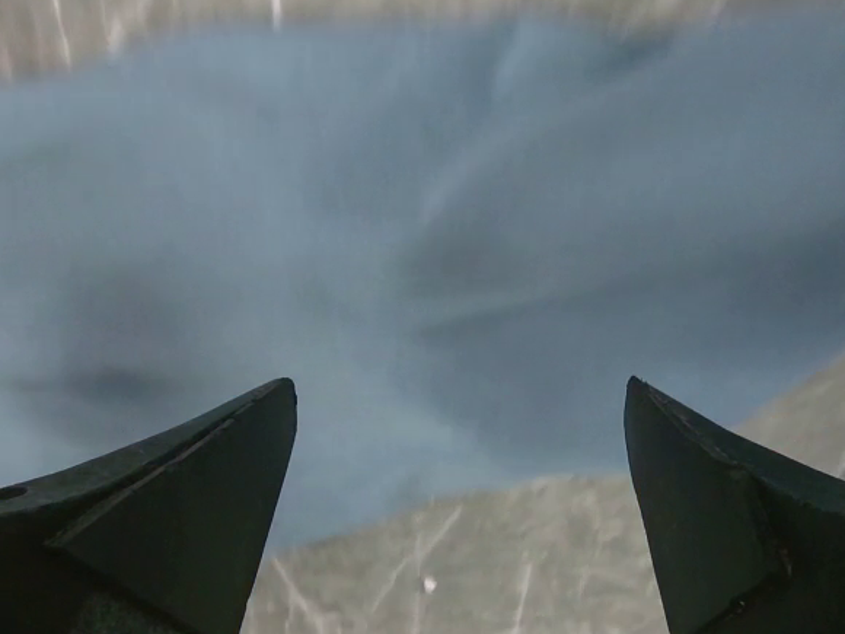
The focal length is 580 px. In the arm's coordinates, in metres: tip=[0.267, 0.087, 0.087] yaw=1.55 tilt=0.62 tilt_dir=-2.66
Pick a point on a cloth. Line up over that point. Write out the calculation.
Cloth: at (455, 226)
Spot straight below the gripper: (531, 309)
Offset right in the image ≈ -0.029 m
Offset up in the image ≈ 0.029 m
Image right, in the arm's axes = (cos(yaw), sin(yaw)) = (cos(1.55), sin(1.55)) = (0.021, 1.000)
Image up, in the arm's axes = (-sin(yaw), cos(yaw)) = (-1.000, 0.021)
Move = offset right × image right + offset up × image up = -0.029 × (0.021, 1.000) + 0.029 × (-1.000, 0.021) = (-0.030, -0.028) m
Goal = tip + move = (0.267, 0.087) + (-0.030, -0.028) = (0.237, 0.059) m
Length of the move = √((-0.030)² + (-0.028)²) = 0.041 m
Lined up to begin with (within 0.02 m)? 0.041 ≥ 0.02, so no
